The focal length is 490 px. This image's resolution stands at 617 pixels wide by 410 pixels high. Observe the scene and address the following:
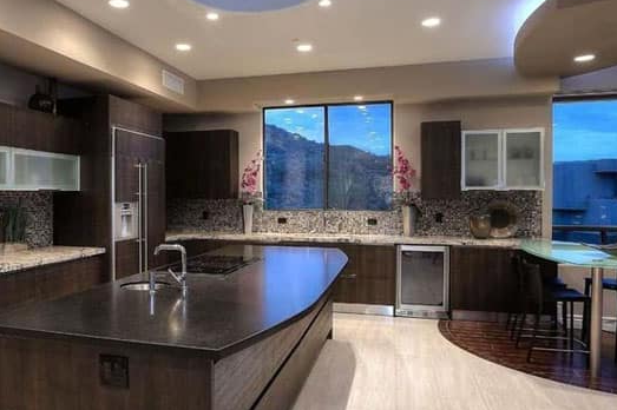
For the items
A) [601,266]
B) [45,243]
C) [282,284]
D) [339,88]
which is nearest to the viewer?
[282,284]

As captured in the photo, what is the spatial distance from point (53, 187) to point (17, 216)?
0.41 m

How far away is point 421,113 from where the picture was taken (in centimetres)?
642

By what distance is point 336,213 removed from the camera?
6657 millimetres

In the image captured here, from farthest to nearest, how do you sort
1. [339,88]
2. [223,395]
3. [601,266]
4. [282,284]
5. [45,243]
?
[339,88] → [45,243] → [601,266] → [282,284] → [223,395]

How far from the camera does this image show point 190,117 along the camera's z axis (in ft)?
23.1

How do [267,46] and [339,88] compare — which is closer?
[267,46]

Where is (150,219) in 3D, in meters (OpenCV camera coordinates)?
(-1.82, 0.17, 5.40)

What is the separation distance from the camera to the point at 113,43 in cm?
439

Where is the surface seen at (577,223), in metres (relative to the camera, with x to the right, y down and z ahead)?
(3.13, 0.21, 6.16)

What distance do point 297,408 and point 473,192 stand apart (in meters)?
3.95

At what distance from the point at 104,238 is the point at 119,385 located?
3.16 meters

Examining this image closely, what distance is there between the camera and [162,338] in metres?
1.71

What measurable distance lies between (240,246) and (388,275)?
1.99 metres

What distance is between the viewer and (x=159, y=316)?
2.02m

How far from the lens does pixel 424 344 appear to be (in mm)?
4780

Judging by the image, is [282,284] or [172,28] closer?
[282,284]

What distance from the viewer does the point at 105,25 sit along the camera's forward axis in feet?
13.6

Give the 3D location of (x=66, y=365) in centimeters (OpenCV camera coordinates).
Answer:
(-93, 62, 177)

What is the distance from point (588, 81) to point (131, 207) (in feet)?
17.4

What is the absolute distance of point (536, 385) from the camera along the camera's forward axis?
382cm

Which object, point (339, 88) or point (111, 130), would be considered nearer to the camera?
point (111, 130)

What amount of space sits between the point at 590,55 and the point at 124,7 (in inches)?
166
